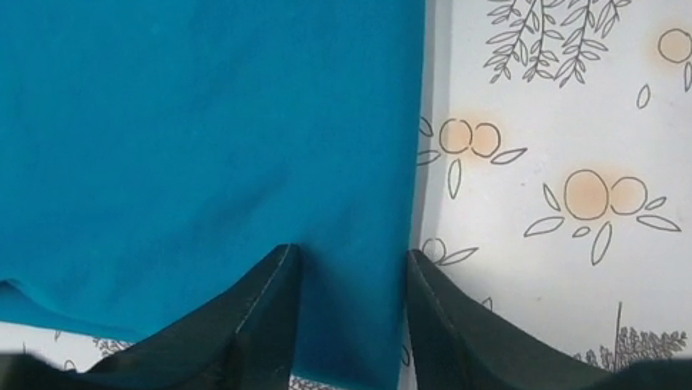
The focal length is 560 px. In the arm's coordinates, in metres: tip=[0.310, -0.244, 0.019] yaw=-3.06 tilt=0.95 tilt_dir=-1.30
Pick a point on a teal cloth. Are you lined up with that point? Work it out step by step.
Teal cloth: at (167, 35)
Where the gripper would land, going straight down: (351, 258)
Offset right in the picture ≈ -0.053 m
Offset up in the picture ≈ 0.064 m
Picture right, in the arm's axes = (cos(yaw), sin(yaw)) = (cos(-3.06), sin(-3.06)) = (-0.997, -0.082)
Picture up, in the arm's axes = (-sin(yaw), cos(yaw)) = (0.082, -0.997)
Move = offset right × picture right + offset up × picture up = -0.053 × (-0.997, -0.082) + 0.064 × (0.082, -0.997) = (0.058, -0.059) m
New position = tip + move = (0.310, -0.244) + (0.058, -0.059) = (0.368, -0.303) m
Length of the move = √(0.058² + (-0.059)²) = 0.083 m
Lined up (within 0.02 m)? 0.083 ≥ 0.02, so no
